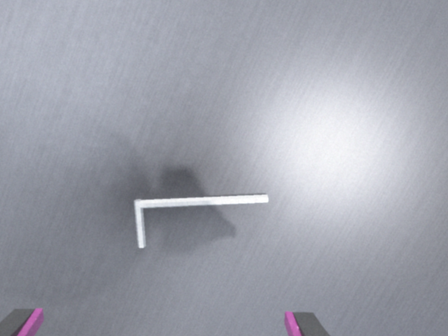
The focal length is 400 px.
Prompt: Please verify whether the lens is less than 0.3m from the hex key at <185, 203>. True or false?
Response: true

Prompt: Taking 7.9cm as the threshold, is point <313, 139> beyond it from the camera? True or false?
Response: true

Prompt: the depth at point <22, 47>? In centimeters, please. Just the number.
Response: 15.2

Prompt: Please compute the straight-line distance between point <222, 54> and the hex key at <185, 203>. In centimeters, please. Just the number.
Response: 6.2

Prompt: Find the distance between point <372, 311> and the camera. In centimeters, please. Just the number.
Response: 18.9

